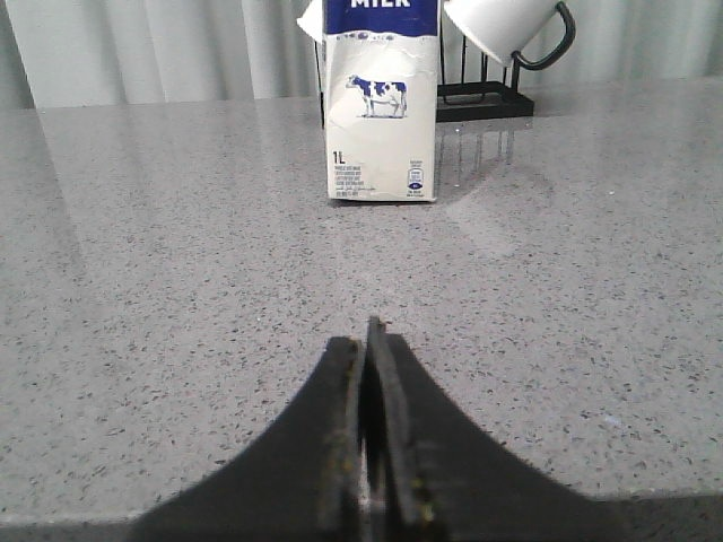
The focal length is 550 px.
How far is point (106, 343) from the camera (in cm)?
25.8
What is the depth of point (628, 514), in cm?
17.3
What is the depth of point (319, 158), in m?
0.498
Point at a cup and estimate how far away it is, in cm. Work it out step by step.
Location: (501, 27)
Endpoints: (465, 35), (574, 35)
Apparent size = 574 − 465 = 109 px
Physical size ≈ 10.1 cm
Distance from the camera = focal length × physical size ÷ apparent size = 550 × 10.1 ÷ 109 = 51.0 cm
